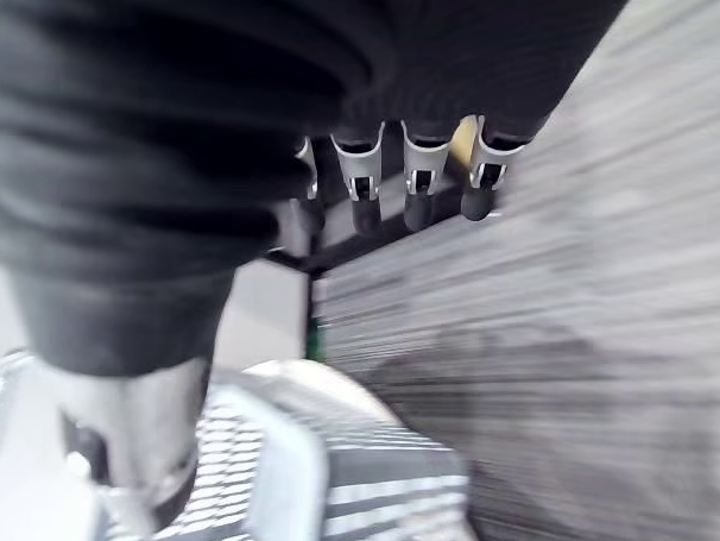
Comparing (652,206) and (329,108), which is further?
(652,206)

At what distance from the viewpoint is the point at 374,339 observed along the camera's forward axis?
3.159 feet

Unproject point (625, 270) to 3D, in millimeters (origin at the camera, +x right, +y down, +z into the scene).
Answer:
(447, 1, 610)

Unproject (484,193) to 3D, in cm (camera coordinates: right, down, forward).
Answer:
(5.3, -3.3, 15.6)

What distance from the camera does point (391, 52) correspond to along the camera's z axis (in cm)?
6.5

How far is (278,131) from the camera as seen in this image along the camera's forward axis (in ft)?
0.20

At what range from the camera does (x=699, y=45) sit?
597mm

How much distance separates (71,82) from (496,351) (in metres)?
0.77

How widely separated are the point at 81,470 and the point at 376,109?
0.14 meters

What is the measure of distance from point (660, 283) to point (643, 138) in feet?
0.85

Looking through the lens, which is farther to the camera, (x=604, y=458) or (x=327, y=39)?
(x=604, y=458)

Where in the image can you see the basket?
(282, 483)

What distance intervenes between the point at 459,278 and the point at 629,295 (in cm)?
31.7

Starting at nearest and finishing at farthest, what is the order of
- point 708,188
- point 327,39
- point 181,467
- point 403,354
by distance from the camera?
point 327,39
point 181,467
point 708,188
point 403,354

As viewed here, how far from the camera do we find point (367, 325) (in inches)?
39.19

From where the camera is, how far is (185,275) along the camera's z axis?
0.06m

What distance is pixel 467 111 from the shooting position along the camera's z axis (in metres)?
0.08

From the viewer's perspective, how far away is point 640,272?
0.59 meters
